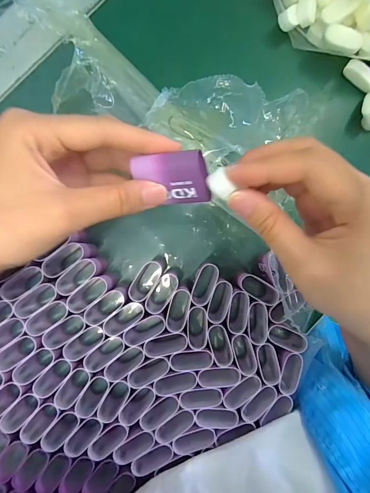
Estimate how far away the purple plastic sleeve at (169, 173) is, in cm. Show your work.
Edge pixels: (131, 174), (208, 174)
Actual size ≈ 4.6 cm
Size in pixels = 208 - 131 = 77 px
Focal length ≈ 320 px
Distance = focal length * actual size / size in pixels = 320 * 4.6 / 77 = 19.1 cm
